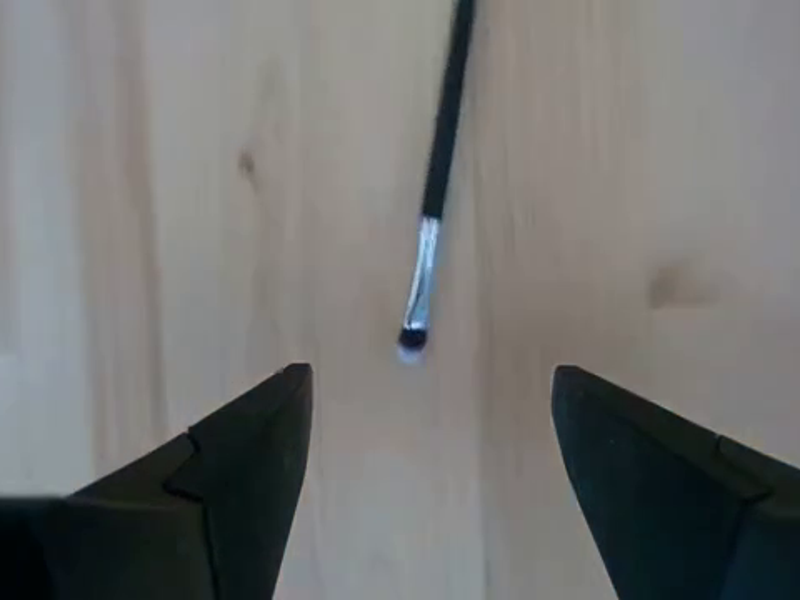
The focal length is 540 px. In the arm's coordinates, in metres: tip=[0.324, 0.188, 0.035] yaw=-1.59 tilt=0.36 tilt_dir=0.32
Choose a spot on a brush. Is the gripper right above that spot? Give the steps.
Brush: at (417, 310)
Going straight down, the gripper lands at: (443, 358)
Error right in the image ≈ -0.007 m
Error up in the image ≈ 0.013 m
Image right, in the arm's axes = (cos(yaw), sin(yaw)) = (cos(-1.59), sin(-1.59)) = (-0.019, -1.000)
Image up, in the arm's axes = (-sin(yaw), cos(yaw)) = (1.000, -0.019)
Move = error right · image right + error up · image up = -0.007 · (-0.019, -1.000) + 0.013 · (1.000, -0.019) = (0.013, 0.007) m
New position = tip + move = (0.324, 0.188) + (0.013, 0.007) = (0.337, 0.195) m
Distance to move = √(0.013² + 0.007²) = 0.015 m
Lined up (within 0.02 m)? 0.015 < 0.02, so yes
